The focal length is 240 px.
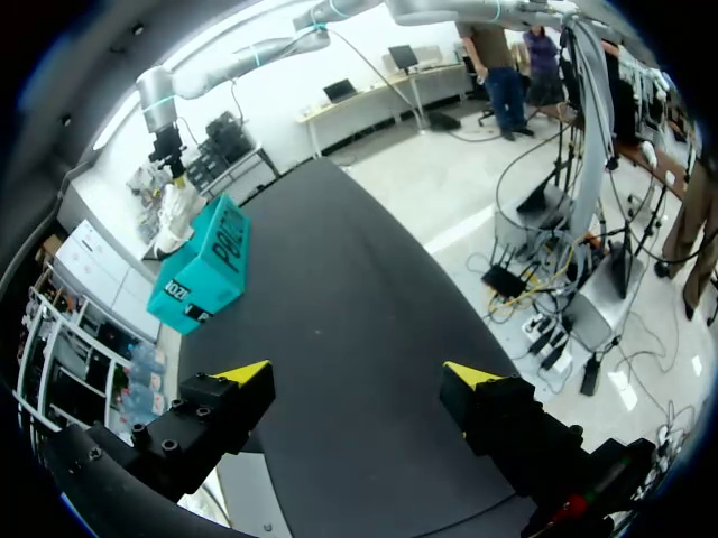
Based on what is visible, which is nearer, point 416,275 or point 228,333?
point 416,275

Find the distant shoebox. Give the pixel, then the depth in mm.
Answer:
[208, 270], 469 mm

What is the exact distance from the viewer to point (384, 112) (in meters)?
2.849

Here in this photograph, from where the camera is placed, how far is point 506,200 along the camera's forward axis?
1.377 m

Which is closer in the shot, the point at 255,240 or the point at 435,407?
the point at 435,407

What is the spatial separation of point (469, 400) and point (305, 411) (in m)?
0.310

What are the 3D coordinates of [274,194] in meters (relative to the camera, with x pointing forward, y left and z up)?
(0.890, 0.343, 0.330)

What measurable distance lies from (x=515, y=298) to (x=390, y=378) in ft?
2.838

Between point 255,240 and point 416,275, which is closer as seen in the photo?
point 416,275

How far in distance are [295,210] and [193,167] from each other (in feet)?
8.334

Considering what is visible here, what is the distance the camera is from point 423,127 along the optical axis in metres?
2.561

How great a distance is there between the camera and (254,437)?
1.010ft

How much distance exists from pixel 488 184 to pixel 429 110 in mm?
2339

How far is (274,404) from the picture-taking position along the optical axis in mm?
338

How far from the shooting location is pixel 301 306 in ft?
1.467

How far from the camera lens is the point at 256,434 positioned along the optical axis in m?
0.311

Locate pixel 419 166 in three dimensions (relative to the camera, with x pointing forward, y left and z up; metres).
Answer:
(2.038, -0.580, 1.034)

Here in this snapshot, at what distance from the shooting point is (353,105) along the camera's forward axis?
266.4 centimetres
